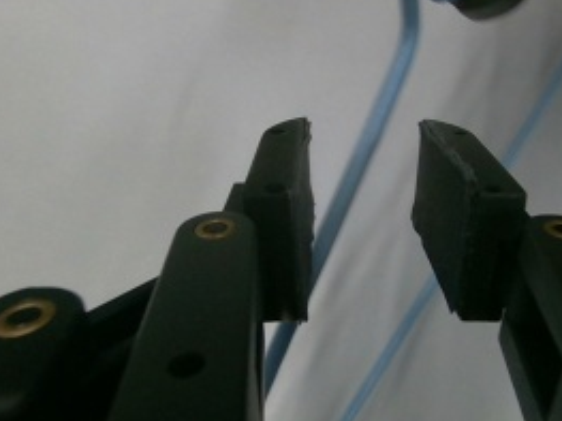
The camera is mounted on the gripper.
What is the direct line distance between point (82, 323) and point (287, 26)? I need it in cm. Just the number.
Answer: 20.6
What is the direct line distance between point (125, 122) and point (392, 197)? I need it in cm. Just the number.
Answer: 12.8
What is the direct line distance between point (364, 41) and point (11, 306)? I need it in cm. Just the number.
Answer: 21.4
